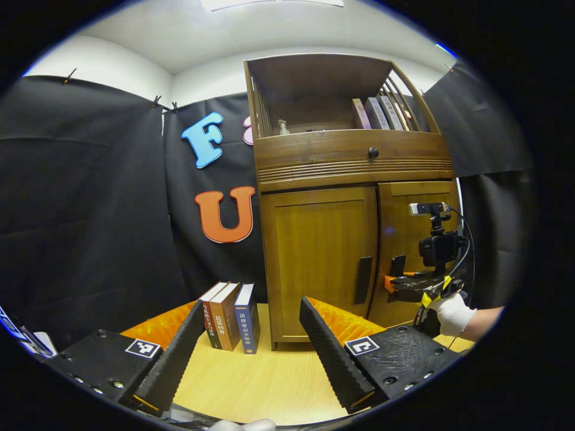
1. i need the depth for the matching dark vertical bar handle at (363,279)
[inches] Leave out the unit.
16.6
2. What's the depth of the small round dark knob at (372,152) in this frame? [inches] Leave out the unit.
15.5
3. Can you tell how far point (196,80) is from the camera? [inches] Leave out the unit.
37.8
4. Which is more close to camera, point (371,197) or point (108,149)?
point (371,197)
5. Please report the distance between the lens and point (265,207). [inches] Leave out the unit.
17.5
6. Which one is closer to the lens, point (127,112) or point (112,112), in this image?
point (112,112)
